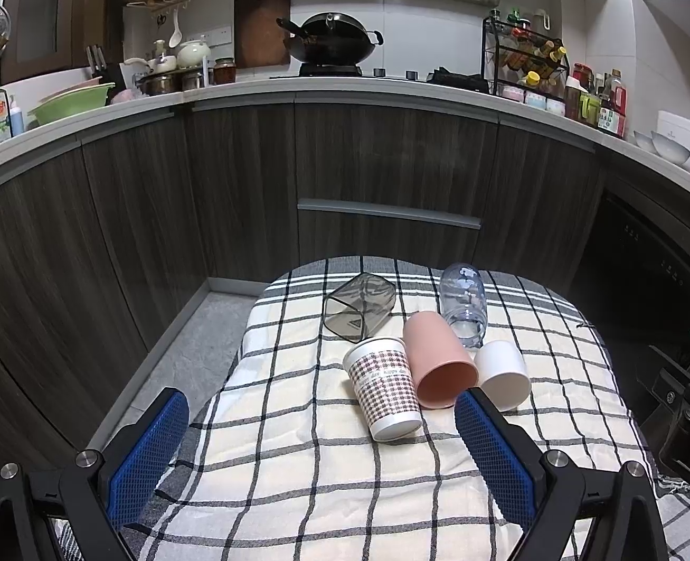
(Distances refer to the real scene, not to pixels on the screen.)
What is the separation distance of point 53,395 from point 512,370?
33.39 inches

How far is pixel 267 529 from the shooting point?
215 mm

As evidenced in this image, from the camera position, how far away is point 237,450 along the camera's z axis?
283 millimetres

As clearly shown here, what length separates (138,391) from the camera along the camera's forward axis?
32.01 inches

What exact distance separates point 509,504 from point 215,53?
1.722 meters

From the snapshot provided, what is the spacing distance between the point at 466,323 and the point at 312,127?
735mm

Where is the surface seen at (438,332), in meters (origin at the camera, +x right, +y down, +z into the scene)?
(0.108, 0.058, 0.359)

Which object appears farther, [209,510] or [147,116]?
[147,116]

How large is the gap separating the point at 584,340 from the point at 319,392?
17.86 inches

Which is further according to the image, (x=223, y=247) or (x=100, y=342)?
(x=223, y=247)

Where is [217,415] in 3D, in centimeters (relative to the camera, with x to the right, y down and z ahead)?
(-13.9, 14.8, 31.5)

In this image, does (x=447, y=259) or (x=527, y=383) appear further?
(x=447, y=259)

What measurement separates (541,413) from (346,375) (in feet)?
0.846

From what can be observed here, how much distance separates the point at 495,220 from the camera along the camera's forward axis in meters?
0.956

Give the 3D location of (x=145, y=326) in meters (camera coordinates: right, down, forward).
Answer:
(-0.601, 0.132, 0.844)

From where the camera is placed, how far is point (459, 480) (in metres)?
0.264

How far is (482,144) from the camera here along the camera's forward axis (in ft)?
2.744

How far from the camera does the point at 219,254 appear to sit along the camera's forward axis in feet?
3.829

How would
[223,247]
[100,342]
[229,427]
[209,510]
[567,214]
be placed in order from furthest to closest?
[223,247] > [567,214] > [100,342] > [229,427] > [209,510]

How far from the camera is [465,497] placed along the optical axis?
0.813 feet

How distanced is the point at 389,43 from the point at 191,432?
4.962ft

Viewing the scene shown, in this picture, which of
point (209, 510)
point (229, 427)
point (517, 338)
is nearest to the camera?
point (209, 510)

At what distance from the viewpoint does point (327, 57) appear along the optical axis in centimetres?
93.3
